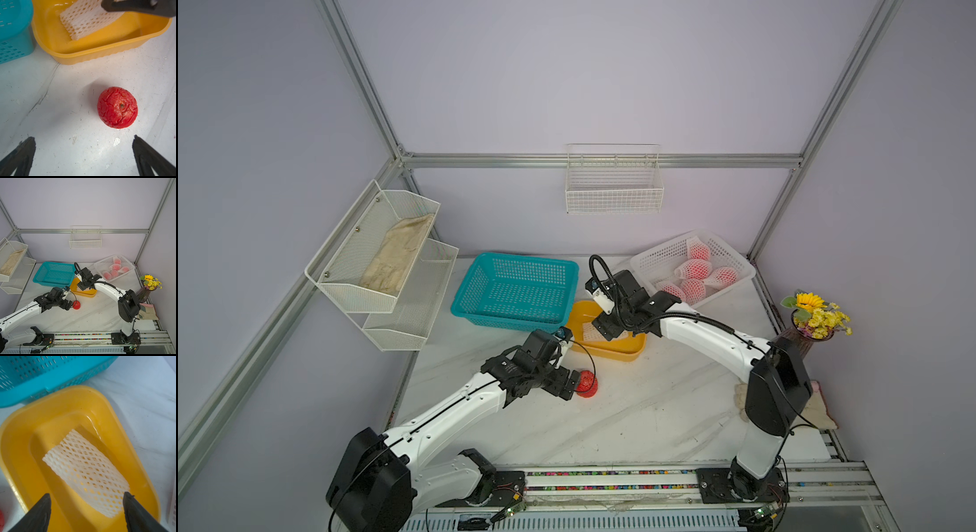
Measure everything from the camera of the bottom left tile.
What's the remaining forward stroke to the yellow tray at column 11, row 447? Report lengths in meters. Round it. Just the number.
0.05
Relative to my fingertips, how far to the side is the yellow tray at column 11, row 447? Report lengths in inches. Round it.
left 4
